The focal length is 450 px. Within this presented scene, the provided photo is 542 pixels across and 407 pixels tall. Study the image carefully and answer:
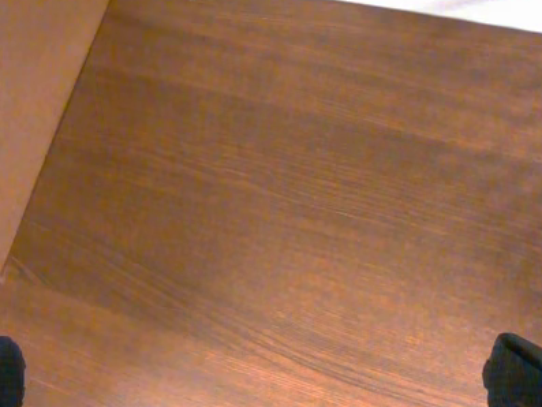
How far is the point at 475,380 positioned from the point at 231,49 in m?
0.45

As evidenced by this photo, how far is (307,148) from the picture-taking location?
19.61 inches

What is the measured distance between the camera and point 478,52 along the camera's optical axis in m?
0.49

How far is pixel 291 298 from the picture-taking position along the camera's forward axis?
46.3 cm

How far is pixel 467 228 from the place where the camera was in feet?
1.48

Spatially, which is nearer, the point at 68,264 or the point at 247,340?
the point at 247,340

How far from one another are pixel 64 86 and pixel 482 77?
1.619ft

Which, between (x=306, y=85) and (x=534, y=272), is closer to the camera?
(x=534, y=272)

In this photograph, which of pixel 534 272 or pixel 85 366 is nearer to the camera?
pixel 534 272

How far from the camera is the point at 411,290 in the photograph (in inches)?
17.57

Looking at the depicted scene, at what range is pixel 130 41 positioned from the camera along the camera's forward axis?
22.38 inches

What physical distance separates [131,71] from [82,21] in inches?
3.37

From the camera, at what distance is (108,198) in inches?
20.54

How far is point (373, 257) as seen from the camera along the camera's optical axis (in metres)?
0.46

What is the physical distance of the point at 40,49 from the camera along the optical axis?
1.628 ft

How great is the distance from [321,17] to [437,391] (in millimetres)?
431

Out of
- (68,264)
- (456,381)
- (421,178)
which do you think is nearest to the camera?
(456,381)

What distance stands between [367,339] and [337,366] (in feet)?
0.13

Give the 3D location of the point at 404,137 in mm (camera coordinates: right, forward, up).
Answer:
(146, 484, 72)

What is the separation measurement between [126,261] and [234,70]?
0.26 m

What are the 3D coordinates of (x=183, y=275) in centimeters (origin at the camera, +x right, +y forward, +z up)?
(-9.6, 48.6, -7.9)

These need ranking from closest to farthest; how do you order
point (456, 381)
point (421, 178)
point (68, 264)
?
point (456, 381), point (421, 178), point (68, 264)

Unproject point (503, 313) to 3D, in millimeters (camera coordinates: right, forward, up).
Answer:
(226, 428, -107)
